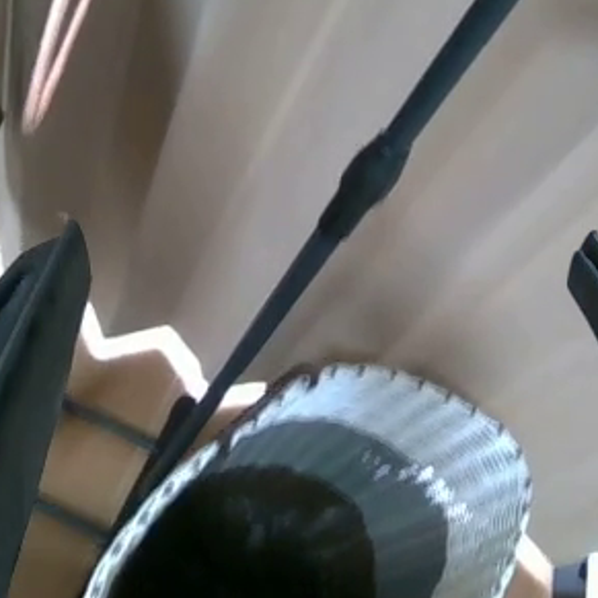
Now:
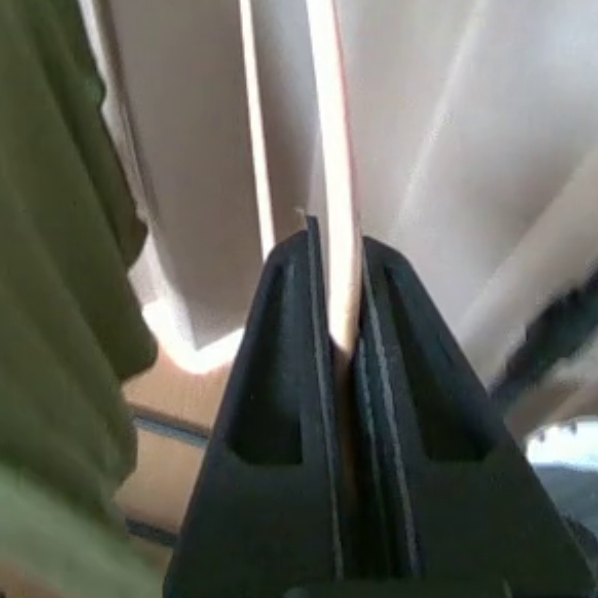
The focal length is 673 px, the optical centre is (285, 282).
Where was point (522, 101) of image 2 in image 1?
[371, 57]
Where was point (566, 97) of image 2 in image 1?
[405, 61]
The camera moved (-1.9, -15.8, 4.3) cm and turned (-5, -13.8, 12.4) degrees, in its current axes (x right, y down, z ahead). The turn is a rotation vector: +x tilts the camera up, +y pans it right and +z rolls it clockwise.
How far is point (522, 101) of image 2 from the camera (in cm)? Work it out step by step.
In image 1: (371, 57)
Lens distortion: small
Corrected for the turn = (371, 57) rotated by (5, 13.8, -12.4) degrees = (486, -58)
Disparity in y = -58 - 101 = -159 px
Pixels from centre = -58 - 282 = -340 px
Depth = (focal length · move down - pixels from centre · move ahead) / disparity = (673 · (-15.8) - (-340) · 4.3) / (-159) = (-10633.4 - (-1462)) / (-159) = -9171.4 / (-159) = 57.7 cm
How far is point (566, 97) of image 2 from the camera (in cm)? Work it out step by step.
In image 1: (405, 61)
Lens distortion: small
Corrected for the turn = (405, 61) rotated by (5, 13.8, -12.4) degrees = (525, -66)
Disparity in y = -66 - 97 = -163 px
Pixels from centre = -66 - 282 = -348 px
Depth = (focal length · move down - pixels from centre · move ahead) / disparity = (673 · (-15.8) - (-348) · 4.3) / (-163) = (-10633.4 - (-1496.4)) / (-163) = -9137 / (-163) = 56.1 cm
